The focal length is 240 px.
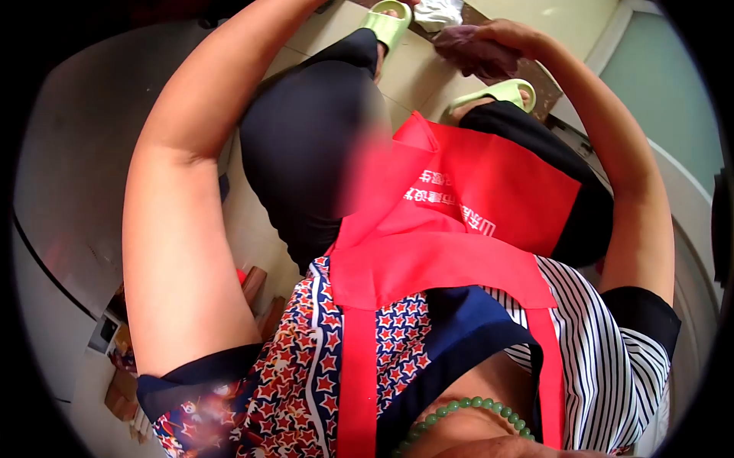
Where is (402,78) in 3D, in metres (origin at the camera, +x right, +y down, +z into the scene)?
(0.075, -0.386, 0.515)

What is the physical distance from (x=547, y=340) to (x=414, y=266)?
12.8 centimetres

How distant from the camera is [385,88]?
1.789ft

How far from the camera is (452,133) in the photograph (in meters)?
0.38

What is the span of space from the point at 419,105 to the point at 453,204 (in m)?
0.34

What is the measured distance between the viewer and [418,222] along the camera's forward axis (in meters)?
0.32

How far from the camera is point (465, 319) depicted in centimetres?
12.6

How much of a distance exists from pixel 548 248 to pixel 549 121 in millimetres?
509

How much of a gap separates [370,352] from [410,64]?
0.61 m

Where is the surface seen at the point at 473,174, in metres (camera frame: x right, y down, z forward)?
(0.153, -0.083, 0.331)

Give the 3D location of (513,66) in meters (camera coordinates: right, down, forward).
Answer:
(0.213, -0.247, 0.245)

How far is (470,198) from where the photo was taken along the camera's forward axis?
0.34 metres

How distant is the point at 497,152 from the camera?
1.017 ft

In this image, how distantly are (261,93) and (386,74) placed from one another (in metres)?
0.46

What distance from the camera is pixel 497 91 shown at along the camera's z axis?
0.44 meters

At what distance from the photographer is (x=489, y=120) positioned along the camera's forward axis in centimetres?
40.3

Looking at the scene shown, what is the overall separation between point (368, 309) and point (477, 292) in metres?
0.08

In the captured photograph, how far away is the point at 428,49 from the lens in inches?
17.60
